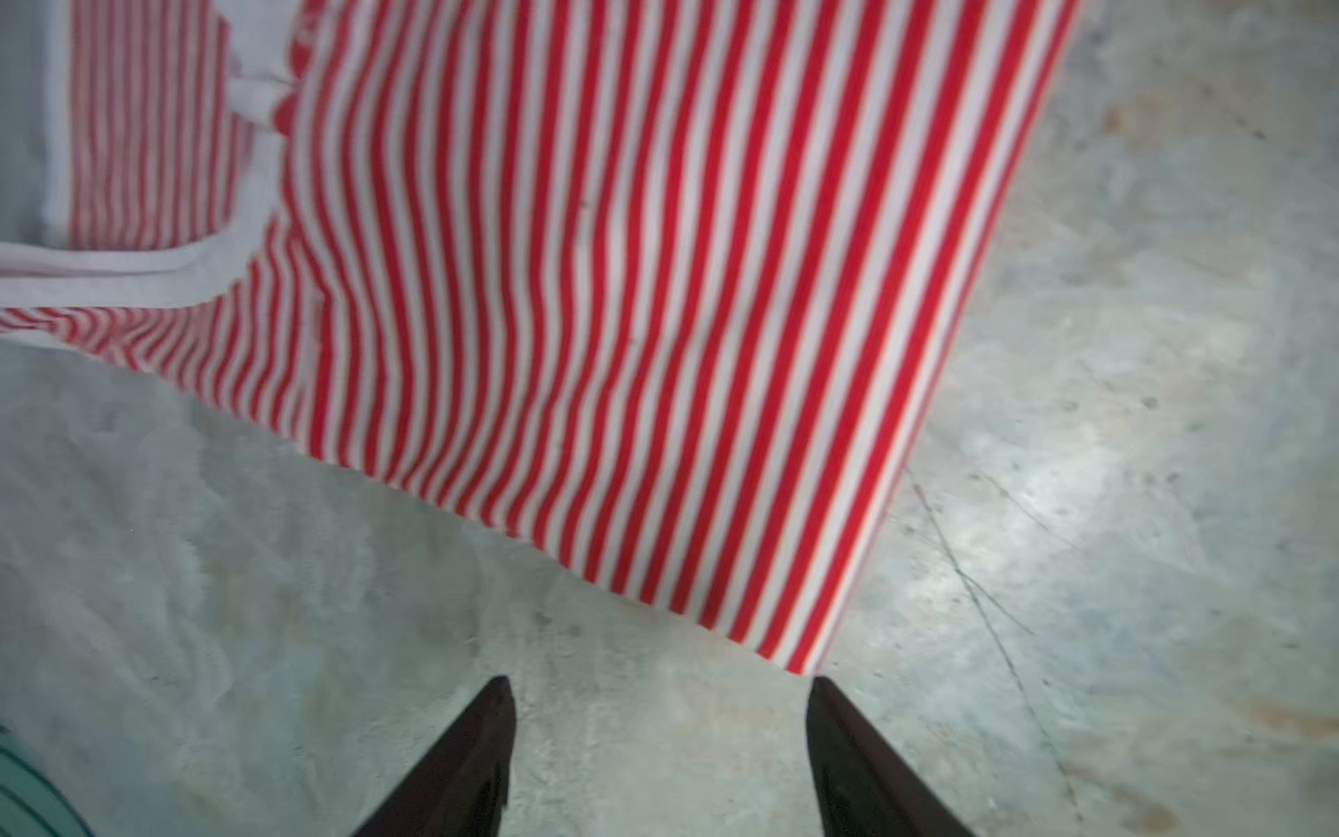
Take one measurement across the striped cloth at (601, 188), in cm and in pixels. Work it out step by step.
Physical size ≈ 22.9 cm
Endpoints: (290, 52), (948, 341)
Size in pixels = √((948 - 290)² + (341 - 52)²) = 719 px
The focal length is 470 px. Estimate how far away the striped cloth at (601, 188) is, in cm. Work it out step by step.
Depth = focal length × physical size / size in pixels = 470 × 22.9 / 719 = 15.0 cm
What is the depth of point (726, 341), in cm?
13.7
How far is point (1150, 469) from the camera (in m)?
0.117
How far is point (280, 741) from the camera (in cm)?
22.5
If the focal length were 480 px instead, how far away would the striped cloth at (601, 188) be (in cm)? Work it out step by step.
Depth = focal length × physical size / size in pixels = 480 × 22.9 / 719 = 15.3 cm
